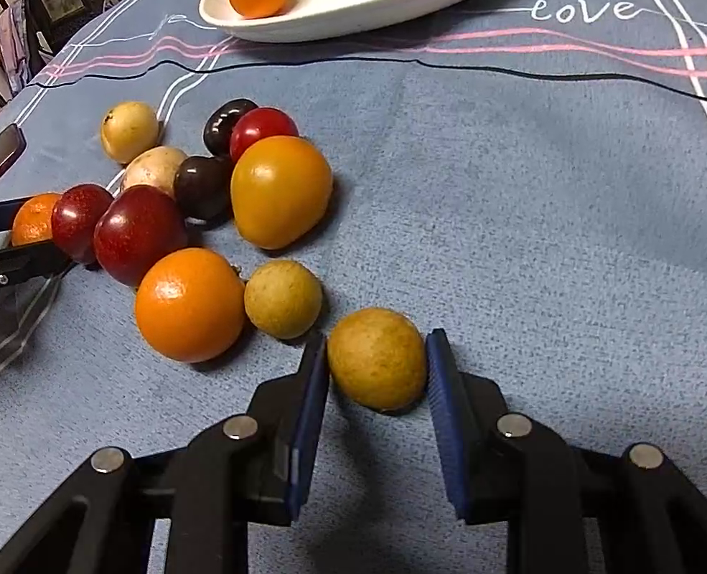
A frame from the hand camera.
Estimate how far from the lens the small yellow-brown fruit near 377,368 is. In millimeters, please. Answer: 110 millimeters
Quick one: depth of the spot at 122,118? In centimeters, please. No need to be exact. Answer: 22 centimeters
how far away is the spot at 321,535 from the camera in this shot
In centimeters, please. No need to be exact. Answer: 11 centimeters
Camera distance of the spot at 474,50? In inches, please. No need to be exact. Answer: 8 inches
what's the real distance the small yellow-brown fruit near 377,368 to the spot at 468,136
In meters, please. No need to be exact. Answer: 0.11 meters
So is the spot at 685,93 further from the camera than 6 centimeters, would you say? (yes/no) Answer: Yes
